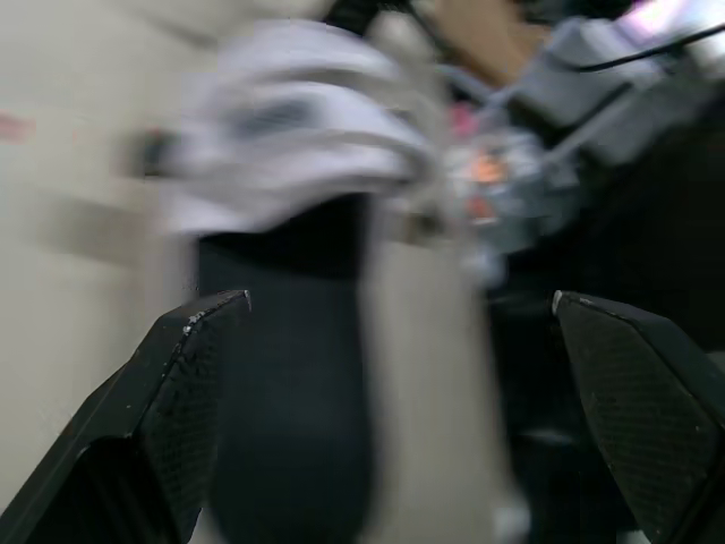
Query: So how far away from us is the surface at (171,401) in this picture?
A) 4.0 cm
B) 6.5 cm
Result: B) 6.5 cm
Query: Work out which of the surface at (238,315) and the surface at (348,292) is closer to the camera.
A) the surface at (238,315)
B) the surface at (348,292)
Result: A) the surface at (238,315)
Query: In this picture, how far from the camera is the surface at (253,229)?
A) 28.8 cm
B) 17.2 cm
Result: B) 17.2 cm
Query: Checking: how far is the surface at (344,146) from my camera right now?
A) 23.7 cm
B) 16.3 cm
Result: B) 16.3 cm
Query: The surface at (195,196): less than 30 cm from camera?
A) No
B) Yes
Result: B) Yes
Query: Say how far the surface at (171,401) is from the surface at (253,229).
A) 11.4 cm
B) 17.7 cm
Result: A) 11.4 cm
